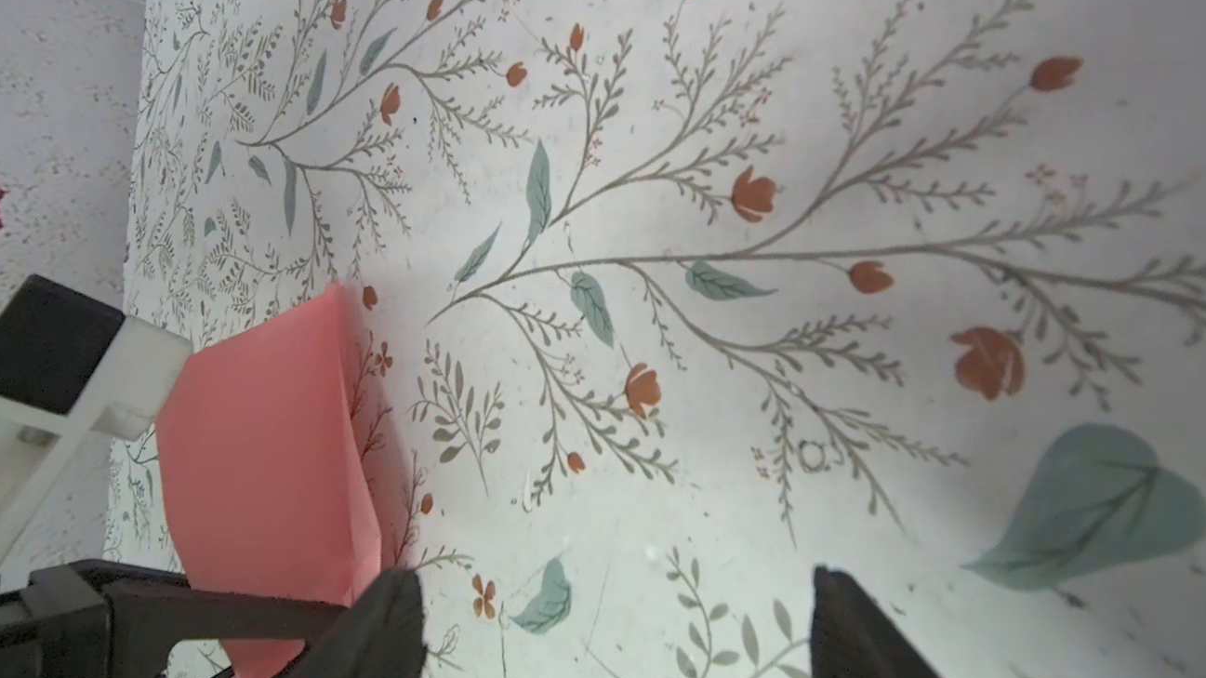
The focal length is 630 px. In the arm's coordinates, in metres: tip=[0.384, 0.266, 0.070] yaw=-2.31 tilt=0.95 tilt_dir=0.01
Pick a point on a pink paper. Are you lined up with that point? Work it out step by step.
Pink paper: at (264, 485)
Going straight down, the gripper lands at: (777, 538)
Error right in the picture: about -0.182 m
Error up in the picture: about -0.005 m (measured in the arm's xy plane; from this camera angle, the point appears above the landing spot)
Picture right, in the arm's axes = (cos(yaw), sin(yaw)) = (cos(-2.31), sin(-2.31)) = (-0.674, -0.739)
Picture up, in the arm's axes = (-sin(yaw), cos(yaw)) = (0.739, -0.674)
Move = error right * picture right + error up * picture up = -0.182 * (-0.674, -0.739) + (-0.005) * (0.739, -0.674) = (0.119, 0.138) m
New position = tip + move = (0.384, 0.266) + (0.119, 0.138) = (0.503, 0.404) m
Distance to move = sqrt(0.119^2 + 0.138^2) = 0.182 m
Lined up (within 0.02 m)? 0.182 >= 0.02, so no
